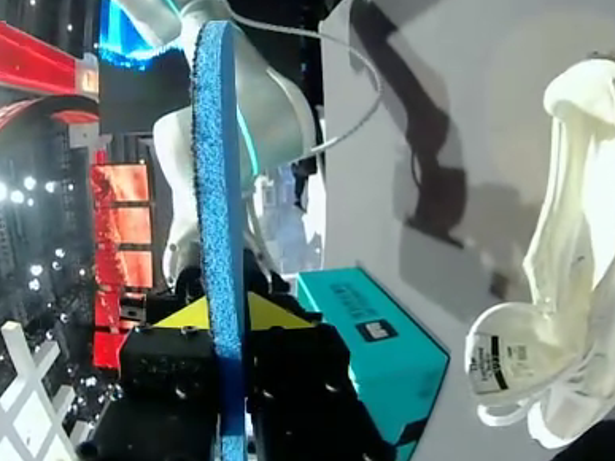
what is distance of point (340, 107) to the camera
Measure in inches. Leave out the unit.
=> 31
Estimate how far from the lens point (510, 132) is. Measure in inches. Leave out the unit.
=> 12
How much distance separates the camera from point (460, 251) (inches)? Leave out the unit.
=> 16
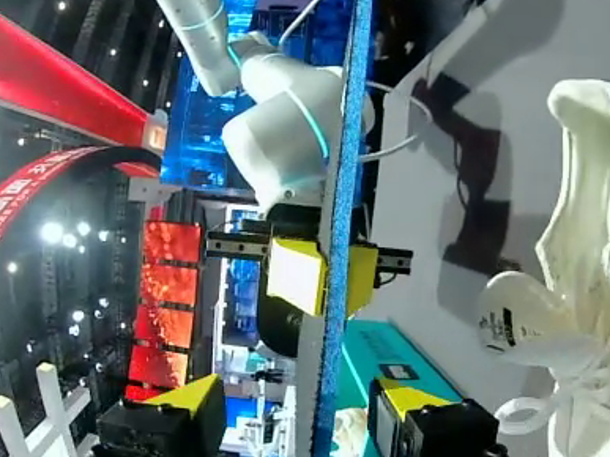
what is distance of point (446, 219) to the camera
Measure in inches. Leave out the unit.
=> 21
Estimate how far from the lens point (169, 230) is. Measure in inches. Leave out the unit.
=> 255
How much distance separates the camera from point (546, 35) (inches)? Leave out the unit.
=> 11
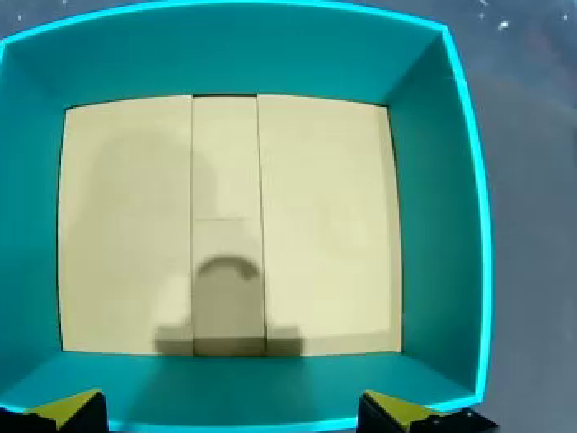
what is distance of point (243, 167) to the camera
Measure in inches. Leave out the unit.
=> 13
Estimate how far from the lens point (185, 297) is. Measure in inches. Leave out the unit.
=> 12
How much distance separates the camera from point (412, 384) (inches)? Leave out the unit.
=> 9
